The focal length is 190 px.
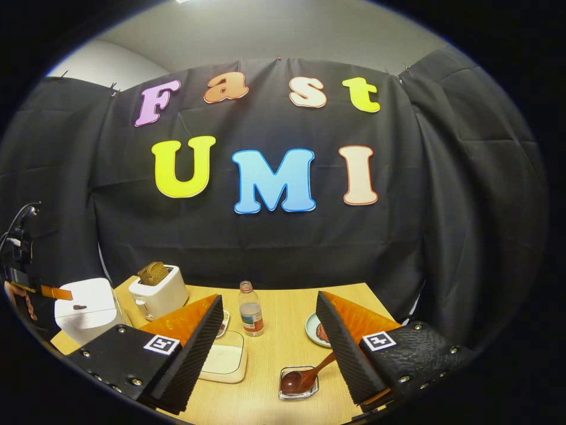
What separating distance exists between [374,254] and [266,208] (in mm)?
557

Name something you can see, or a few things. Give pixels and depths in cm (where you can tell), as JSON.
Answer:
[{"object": "pale plain wall", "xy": [266, 29]}, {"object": "light wooden table", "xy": [277, 354], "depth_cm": 37.8}]

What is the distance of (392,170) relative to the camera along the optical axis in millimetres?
795

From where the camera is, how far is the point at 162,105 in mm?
687

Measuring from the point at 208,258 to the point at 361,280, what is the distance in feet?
2.420

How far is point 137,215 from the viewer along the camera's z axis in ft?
2.400

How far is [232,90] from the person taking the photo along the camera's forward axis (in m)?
0.732

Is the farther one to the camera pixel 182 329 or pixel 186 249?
pixel 186 249

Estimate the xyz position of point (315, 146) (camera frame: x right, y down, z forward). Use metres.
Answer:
(0.148, -0.326, 0.788)

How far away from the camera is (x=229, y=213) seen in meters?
0.787

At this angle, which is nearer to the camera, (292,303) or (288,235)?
(292,303)

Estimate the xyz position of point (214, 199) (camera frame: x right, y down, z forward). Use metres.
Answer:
(-0.291, -0.062, 0.777)

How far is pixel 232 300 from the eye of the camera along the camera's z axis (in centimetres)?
64.3

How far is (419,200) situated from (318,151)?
59.2 centimetres

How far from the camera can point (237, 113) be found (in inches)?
29.50

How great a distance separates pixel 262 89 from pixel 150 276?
100.6 cm

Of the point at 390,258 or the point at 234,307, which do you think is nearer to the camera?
the point at 234,307

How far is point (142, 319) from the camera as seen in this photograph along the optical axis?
1.410 ft
